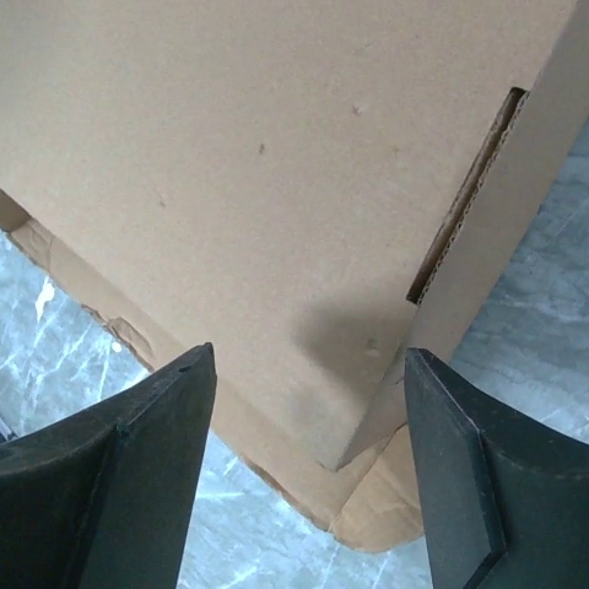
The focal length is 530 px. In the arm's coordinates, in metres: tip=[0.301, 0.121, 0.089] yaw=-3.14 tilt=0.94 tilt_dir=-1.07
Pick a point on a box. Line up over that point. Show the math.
Box: at (269, 166)
Spot straight below the gripper: (336, 351)
Error right in the picture ≈ -0.026 m
Error up in the picture ≈ 0.056 m
Picture right, in the arm's axes = (cos(yaw), sin(yaw)) = (cos(-3.14), sin(-3.14)) = (-1.000, -0.002)
Picture up, in the arm's axes = (-sin(yaw), cos(yaw)) = (0.002, -1.000)
Move = error right * picture right + error up * picture up = -0.026 * (-1.000, -0.002) + 0.056 * (0.002, -1.000) = (0.026, -0.056) m
Goal = tip + move = (0.301, 0.121) + (0.026, -0.056) = (0.327, 0.065) m
Distance to move = sqrt(0.026^2 + (-0.056)^2) = 0.062 m
Lined up already (within 0.02 m)? 0.062 >= 0.02, so no
